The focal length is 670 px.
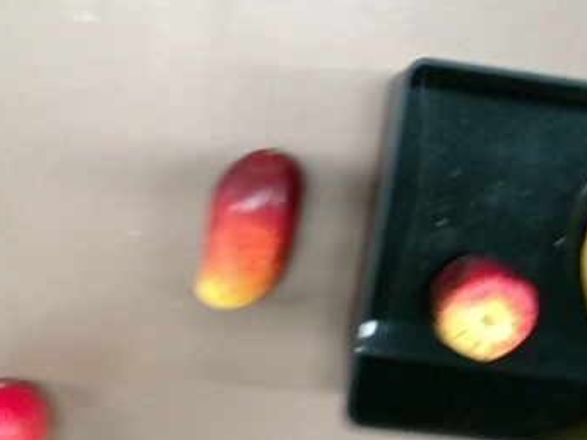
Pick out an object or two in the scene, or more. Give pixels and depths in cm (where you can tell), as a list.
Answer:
- apple (483, 307): 45.9 cm
- box (379, 235)

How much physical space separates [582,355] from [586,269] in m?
0.082

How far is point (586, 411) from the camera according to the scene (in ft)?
1.634

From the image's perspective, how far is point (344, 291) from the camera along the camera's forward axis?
0.523 m

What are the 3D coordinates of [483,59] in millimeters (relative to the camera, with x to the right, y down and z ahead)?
(135, -114, 481)

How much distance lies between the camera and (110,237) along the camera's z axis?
0.505m

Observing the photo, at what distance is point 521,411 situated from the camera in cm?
48.5

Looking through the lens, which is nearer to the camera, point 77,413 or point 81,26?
point 81,26

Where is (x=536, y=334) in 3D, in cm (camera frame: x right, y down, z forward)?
(19.6, 9.3, 53.7)

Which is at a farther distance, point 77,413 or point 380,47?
point 77,413

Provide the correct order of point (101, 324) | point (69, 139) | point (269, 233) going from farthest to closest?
point (101, 324) > point (69, 139) > point (269, 233)

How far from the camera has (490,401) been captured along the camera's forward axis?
49.3 cm

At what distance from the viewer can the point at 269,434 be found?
0.553 meters

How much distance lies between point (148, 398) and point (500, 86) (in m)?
0.366

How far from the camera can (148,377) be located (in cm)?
53.6

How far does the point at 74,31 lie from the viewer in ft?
1.534

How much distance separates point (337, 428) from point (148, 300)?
7.59 inches

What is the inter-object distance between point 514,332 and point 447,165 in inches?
5.15
